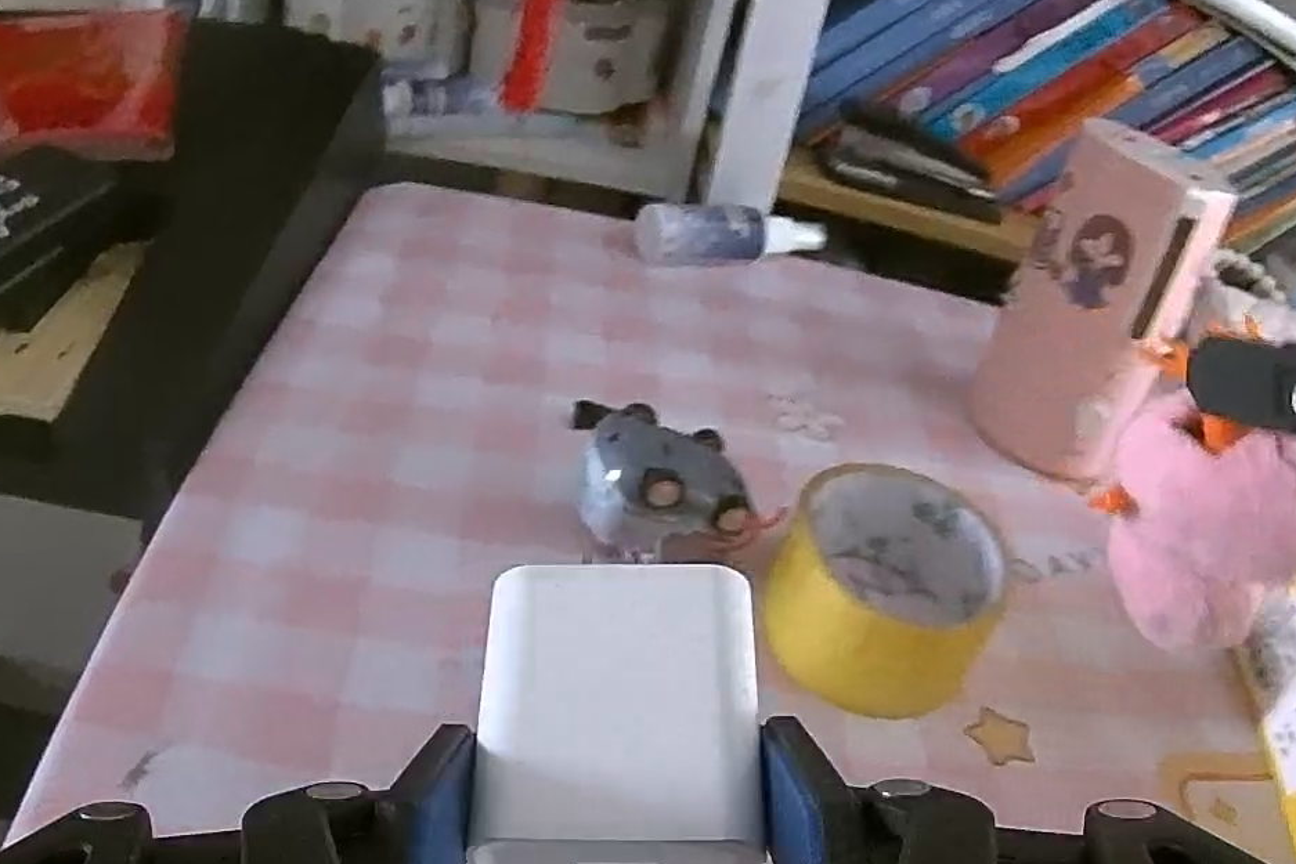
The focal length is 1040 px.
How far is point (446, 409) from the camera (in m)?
0.42
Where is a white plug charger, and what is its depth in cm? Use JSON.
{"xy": [618, 716], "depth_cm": 13.7}
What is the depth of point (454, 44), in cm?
69.1
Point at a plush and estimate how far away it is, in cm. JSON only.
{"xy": [1210, 530], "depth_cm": 21.2}
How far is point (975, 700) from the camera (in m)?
0.35
